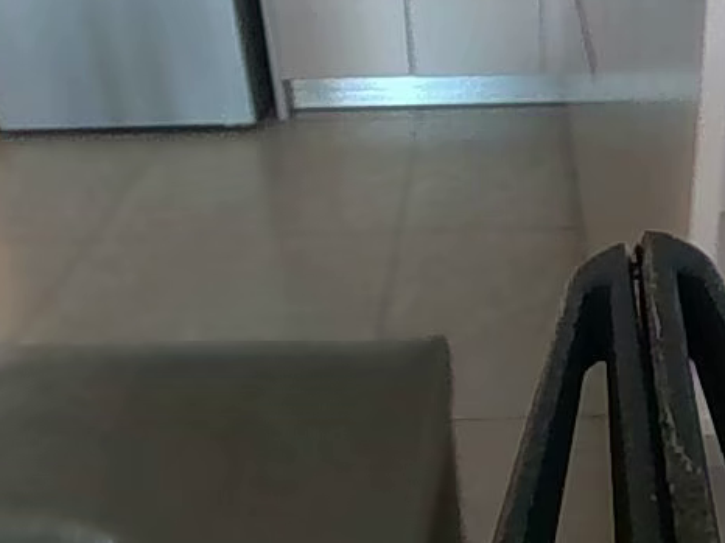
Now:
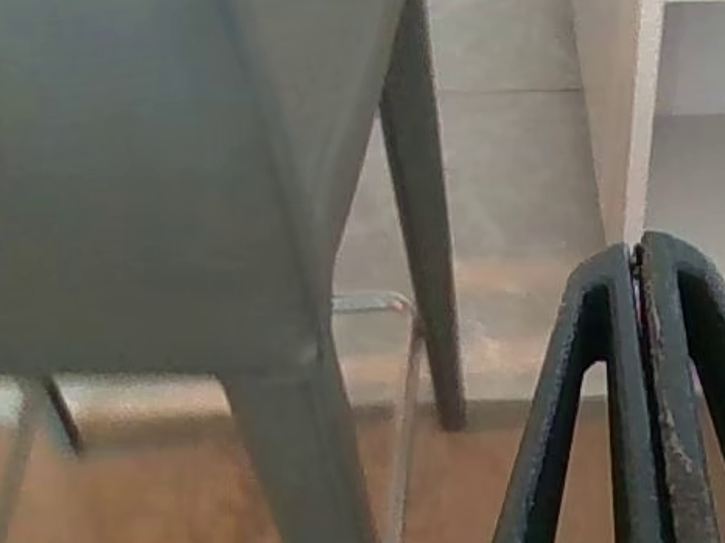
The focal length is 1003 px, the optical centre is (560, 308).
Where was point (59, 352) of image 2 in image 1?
out of view
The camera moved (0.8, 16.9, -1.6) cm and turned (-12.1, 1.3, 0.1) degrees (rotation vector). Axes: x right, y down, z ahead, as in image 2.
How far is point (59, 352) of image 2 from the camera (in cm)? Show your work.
Same point in image 1: out of view, so can't triangulate
Depth by eye: about 35.7 cm
